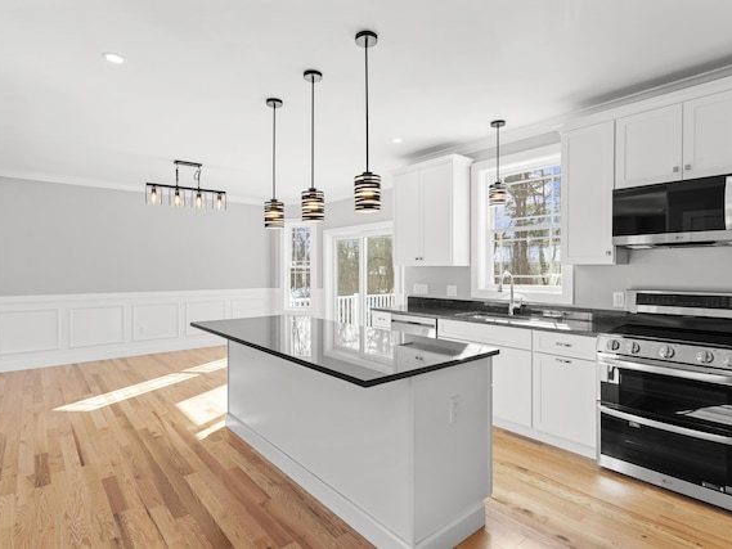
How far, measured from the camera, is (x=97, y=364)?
232 inches

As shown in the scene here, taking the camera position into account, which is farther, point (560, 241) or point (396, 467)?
point (560, 241)

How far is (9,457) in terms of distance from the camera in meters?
3.05

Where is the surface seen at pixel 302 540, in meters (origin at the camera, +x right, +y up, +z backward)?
(-0.32, -1.33, -2.16)

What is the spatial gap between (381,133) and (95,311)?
4877 millimetres

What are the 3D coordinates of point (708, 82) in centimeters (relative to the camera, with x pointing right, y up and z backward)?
(220, 124, -287)

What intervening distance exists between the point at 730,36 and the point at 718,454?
238cm

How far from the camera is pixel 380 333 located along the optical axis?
2.81 m

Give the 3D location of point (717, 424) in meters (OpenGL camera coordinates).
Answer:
(1.95, -0.84, -2.48)

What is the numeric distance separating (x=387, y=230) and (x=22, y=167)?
4.77m

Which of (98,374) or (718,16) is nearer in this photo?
(718,16)

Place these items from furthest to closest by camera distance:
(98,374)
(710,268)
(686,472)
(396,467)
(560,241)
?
(98,374) > (560,241) > (710,268) > (686,472) > (396,467)

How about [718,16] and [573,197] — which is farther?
[573,197]

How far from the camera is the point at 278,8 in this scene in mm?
2214

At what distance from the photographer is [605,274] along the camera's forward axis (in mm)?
3549

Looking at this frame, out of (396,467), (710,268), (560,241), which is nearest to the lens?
(396,467)

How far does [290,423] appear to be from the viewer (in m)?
2.88

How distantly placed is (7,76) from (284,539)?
3445mm

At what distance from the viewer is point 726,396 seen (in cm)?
245

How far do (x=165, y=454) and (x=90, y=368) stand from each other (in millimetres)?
3381

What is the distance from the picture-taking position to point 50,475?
2797mm

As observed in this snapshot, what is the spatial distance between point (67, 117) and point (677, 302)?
5030 mm

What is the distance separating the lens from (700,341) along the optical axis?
8.35 feet
